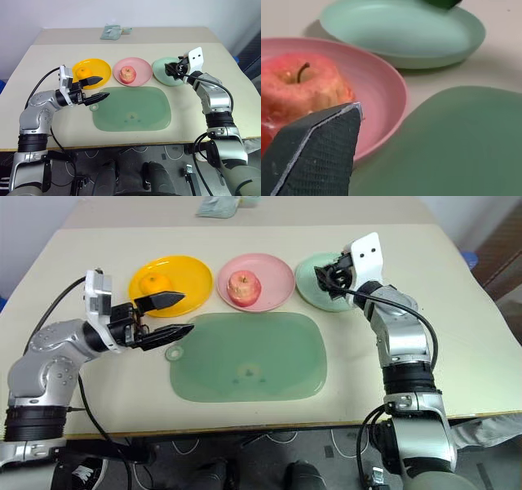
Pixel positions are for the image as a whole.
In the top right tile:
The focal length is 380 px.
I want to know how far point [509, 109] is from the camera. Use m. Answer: 0.341m
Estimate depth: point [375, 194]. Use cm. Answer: 25.1cm
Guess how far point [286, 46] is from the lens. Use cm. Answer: 38.5cm
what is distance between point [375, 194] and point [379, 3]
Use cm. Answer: 33.7cm
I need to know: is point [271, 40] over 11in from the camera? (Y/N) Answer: Y
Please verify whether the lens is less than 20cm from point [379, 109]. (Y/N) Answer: N
